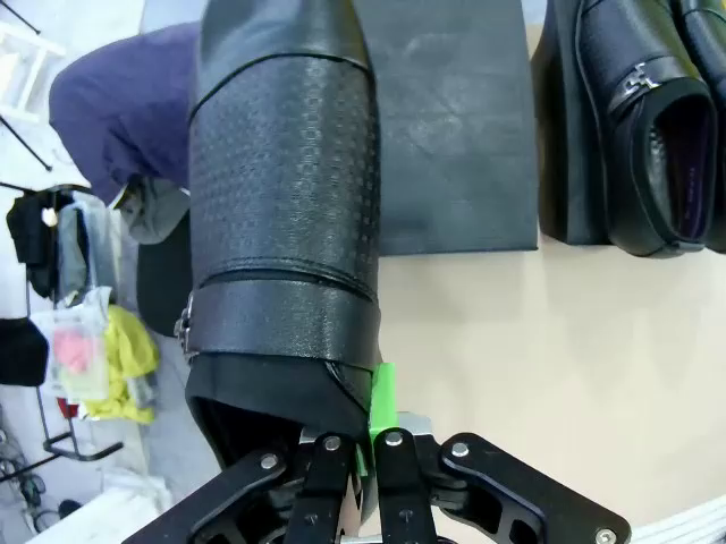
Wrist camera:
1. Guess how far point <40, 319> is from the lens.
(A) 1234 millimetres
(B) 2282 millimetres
(A) 1234 millimetres
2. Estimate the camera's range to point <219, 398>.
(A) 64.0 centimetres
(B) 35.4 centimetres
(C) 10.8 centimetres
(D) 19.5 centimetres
(C) 10.8 centimetres
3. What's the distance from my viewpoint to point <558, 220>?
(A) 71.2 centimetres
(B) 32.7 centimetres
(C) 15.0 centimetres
(B) 32.7 centimetres
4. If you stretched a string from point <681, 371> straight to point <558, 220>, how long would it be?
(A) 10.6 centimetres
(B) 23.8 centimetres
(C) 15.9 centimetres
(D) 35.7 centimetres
(B) 23.8 centimetres
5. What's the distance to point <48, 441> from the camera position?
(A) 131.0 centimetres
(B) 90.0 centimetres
(A) 131.0 centimetres
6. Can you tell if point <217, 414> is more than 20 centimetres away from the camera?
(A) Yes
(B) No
(B) No
